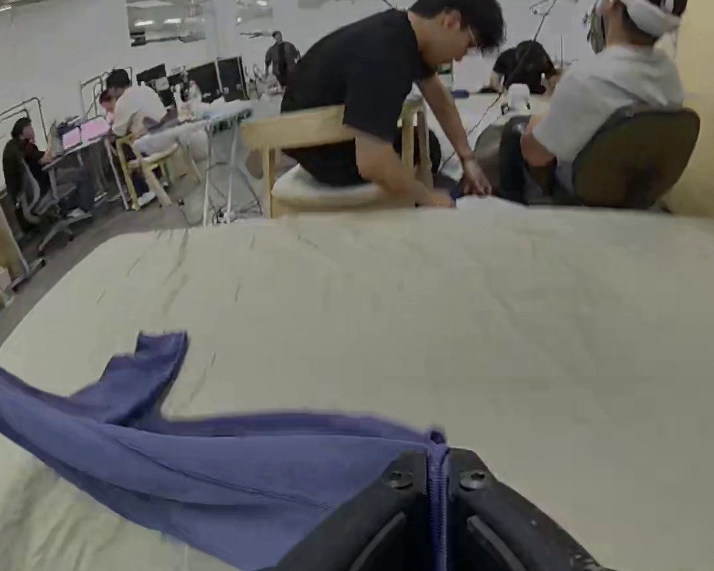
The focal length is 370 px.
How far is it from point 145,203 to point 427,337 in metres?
3.403

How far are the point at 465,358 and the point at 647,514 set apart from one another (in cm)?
28.0

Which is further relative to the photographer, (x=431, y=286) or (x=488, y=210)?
(x=488, y=210)

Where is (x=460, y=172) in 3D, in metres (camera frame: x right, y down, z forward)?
(0.472, -0.538, 1.658)

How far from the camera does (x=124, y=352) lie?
58.7cm

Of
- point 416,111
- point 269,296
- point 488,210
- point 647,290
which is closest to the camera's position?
point 647,290

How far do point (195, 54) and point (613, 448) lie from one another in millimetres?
8566

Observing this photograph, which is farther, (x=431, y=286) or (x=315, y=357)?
(x=431, y=286)

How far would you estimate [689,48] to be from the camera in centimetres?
110.9

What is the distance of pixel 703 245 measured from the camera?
54.0cm

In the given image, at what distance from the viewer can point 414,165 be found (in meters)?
1.169

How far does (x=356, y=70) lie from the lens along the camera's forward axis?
2.792 ft

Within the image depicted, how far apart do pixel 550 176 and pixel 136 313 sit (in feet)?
3.962

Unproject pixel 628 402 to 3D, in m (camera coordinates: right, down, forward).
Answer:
(0.301, 0.136, 0.330)

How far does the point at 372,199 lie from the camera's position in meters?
1.135

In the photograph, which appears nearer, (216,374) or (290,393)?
(290,393)

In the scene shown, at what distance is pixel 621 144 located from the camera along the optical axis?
0.740m

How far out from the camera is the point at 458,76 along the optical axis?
17.491ft

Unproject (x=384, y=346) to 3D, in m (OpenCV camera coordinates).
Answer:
(0.036, 0.081, 0.491)

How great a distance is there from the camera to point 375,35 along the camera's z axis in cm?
82.2

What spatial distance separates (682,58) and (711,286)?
5.827 ft

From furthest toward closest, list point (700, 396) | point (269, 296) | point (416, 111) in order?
point (416, 111)
point (269, 296)
point (700, 396)

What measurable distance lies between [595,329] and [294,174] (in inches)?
45.81
